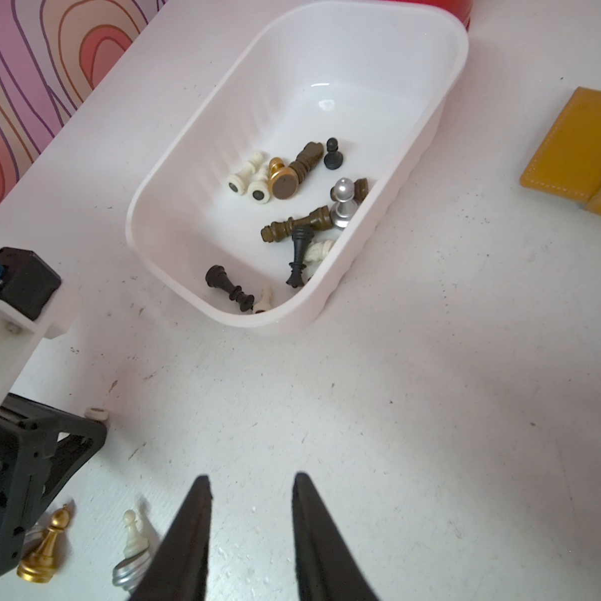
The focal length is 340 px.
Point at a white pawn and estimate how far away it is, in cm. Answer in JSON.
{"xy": [238, 180], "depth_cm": 30.8}
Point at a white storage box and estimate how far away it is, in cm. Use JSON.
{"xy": [348, 71], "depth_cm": 30.3}
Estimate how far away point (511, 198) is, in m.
0.232
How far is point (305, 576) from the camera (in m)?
0.071
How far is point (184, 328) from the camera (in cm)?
28.2
